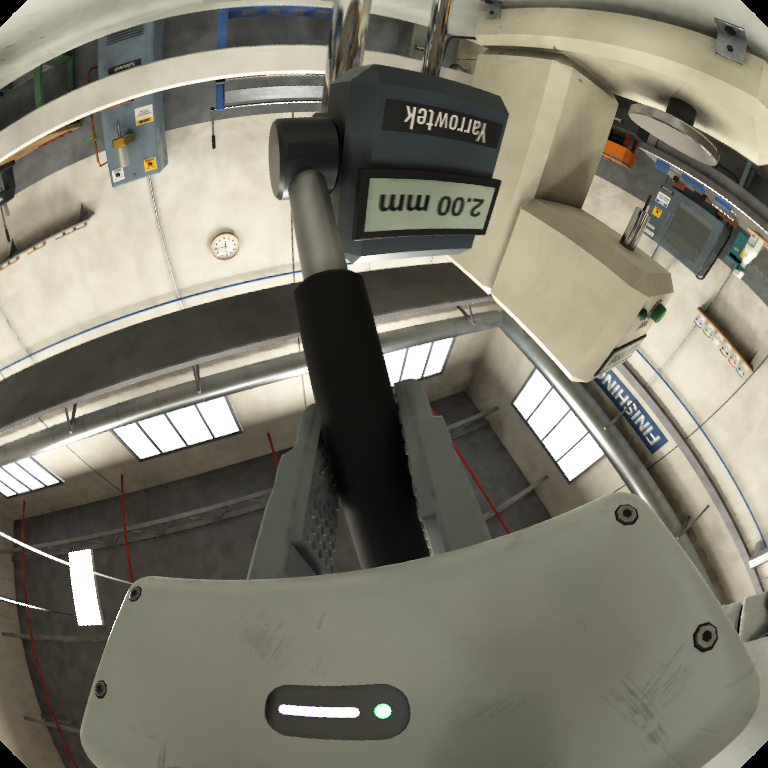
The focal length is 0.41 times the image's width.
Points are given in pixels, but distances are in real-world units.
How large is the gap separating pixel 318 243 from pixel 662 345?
14.955 feet

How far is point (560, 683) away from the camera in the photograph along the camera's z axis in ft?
0.066

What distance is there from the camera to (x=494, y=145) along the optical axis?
12.9cm

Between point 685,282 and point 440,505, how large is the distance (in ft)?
14.456

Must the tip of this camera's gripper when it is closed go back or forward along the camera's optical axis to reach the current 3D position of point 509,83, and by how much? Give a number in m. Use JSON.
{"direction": "forward", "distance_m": 0.129}

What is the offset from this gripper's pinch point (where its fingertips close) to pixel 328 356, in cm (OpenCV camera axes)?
(-1.0, -1.5, -4.6)

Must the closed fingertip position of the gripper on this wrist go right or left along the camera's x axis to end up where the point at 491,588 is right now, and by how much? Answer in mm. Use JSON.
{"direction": "right", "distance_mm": 23}

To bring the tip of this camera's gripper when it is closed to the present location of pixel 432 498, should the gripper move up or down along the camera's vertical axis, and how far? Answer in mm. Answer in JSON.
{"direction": "down", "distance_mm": 20}

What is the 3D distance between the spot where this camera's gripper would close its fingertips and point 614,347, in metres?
0.349

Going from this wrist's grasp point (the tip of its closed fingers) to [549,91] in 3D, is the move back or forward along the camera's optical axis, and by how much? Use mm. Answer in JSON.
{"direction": "forward", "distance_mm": 92}

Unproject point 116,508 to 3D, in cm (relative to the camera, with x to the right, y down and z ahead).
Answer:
(-525.7, 244.7, 429.1)

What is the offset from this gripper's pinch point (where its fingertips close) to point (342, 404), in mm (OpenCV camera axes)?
(-5, 0, -48)

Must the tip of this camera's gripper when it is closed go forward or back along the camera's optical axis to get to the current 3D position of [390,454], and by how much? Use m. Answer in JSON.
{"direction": "back", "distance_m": 0.047}

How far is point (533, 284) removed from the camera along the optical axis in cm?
39.5

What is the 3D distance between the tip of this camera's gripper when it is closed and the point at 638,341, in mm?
453

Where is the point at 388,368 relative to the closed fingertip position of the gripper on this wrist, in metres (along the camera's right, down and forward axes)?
(0.084, -0.269, 5.201)

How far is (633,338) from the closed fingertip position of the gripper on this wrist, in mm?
420

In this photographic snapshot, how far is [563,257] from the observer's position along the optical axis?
1.098 ft

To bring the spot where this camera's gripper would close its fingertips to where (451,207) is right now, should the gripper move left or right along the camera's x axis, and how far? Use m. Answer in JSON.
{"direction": "right", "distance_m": 0.045}

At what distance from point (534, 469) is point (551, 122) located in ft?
21.305
